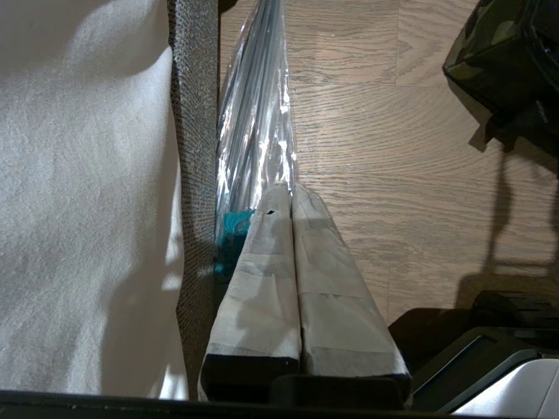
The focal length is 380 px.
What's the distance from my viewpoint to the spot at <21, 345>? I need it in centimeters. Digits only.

8.8

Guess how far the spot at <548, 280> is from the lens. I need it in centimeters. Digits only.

59.3

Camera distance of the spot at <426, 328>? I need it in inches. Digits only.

23.2

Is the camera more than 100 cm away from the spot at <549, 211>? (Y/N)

N.

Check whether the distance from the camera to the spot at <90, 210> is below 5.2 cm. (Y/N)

N.

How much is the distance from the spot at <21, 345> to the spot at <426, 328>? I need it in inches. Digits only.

23.5

